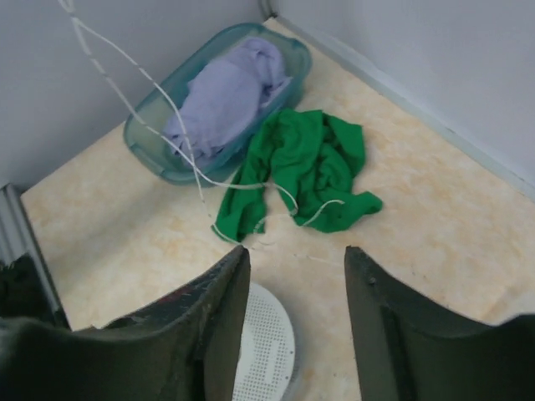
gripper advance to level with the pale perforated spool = 7.5 centimeters.
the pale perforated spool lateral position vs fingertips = Left by 4.9 centimeters.
